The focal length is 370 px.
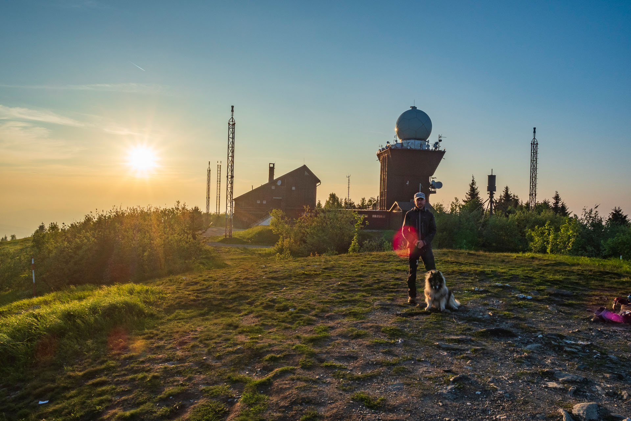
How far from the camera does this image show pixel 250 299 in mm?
9477

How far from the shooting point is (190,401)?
178 inches

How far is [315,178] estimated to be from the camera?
178 feet

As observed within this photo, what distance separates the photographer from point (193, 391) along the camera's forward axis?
4.76 metres

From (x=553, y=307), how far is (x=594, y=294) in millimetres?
1961

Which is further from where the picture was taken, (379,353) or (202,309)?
(202,309)

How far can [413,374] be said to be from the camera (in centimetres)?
482

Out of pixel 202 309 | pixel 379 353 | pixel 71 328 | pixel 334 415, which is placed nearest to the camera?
pixel 334 415

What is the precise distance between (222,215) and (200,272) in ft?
213

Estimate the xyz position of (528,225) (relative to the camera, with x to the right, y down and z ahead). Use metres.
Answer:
(14.92, 1.03, 26.22)

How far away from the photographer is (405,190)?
45125mm

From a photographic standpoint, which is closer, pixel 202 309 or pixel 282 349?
pixel 282 349

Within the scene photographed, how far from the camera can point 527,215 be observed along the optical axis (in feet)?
89.8

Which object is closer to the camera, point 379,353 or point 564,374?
point 564,374

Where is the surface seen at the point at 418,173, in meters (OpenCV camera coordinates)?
(12.30, -4.36, 44.50)

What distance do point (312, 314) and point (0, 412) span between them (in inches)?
199

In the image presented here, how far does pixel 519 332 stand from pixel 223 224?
64193 mm

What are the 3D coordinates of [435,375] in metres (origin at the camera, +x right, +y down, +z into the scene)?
(1.52, 2.09, 4.74)

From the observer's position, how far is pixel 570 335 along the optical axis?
607cm

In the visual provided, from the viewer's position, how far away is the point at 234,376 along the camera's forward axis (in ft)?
16.6

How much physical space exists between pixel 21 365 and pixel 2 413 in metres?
1.69

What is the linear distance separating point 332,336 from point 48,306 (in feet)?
24.4

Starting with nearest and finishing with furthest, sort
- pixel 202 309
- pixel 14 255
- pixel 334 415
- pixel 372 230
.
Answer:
pixel 334 415 < pixel 202 309 < pixel 14 255 < pixel 372 230
